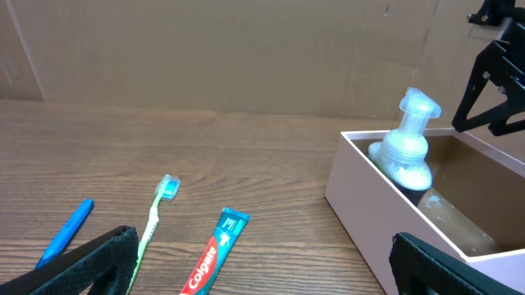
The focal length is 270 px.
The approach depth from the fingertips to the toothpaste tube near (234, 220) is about 6.9 in.
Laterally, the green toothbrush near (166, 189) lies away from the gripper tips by 5.0 in left.
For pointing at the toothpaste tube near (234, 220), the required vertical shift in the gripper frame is down.
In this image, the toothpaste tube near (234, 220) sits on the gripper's left.
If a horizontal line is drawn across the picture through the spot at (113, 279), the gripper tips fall above it.
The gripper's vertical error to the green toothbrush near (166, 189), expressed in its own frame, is 5.2 in down.
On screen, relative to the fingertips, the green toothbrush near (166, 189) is higher.
